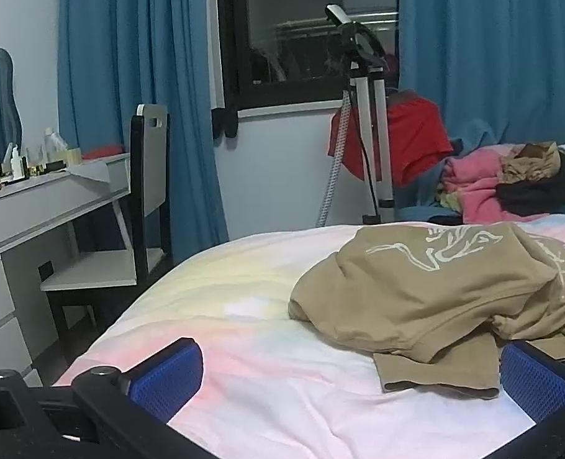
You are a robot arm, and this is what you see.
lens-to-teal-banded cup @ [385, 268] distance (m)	Teal-banded cup not visible
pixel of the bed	[287, 396]
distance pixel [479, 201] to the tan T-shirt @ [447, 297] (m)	1.05
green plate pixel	Can't see any green plate
